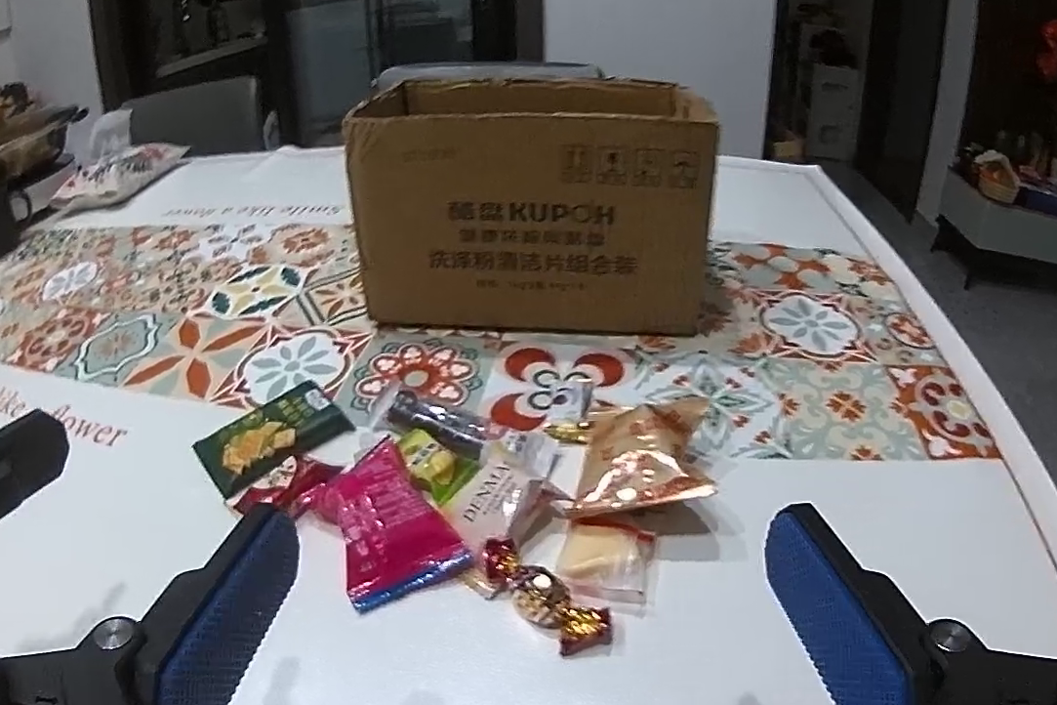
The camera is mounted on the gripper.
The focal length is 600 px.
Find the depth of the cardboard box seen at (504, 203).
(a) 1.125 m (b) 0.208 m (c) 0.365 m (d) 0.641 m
(c)
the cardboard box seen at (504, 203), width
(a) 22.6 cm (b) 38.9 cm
(a)
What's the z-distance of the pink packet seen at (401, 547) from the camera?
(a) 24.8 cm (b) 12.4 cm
(a)
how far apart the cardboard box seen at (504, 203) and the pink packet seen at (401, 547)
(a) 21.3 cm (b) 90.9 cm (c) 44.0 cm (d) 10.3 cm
(a)
